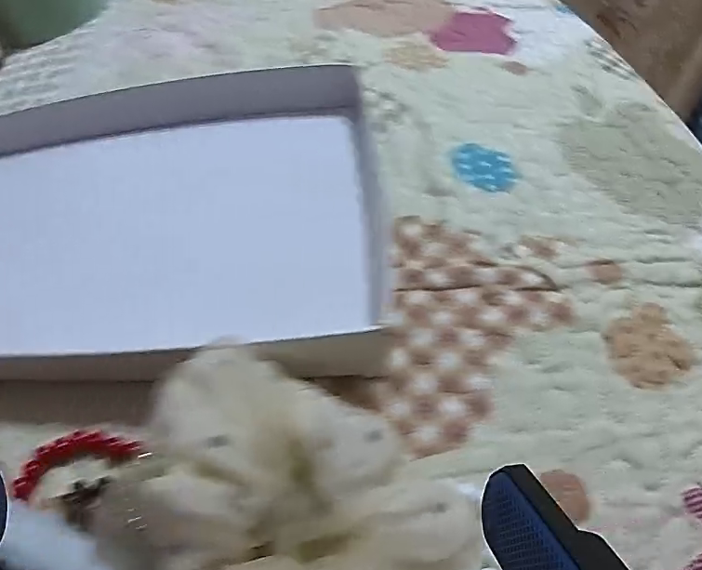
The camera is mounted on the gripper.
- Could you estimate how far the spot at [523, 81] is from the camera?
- Approx. 394 millimeters.
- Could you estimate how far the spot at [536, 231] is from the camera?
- Approx. 298 millimeters.
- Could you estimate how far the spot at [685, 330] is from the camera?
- Approx. 255 millimeters.
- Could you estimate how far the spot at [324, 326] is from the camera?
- Approx. 261 millimeters.
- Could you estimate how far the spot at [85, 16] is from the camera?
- Approx. 522 millimeters.
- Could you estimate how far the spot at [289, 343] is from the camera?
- Approx. 220 millimeters.
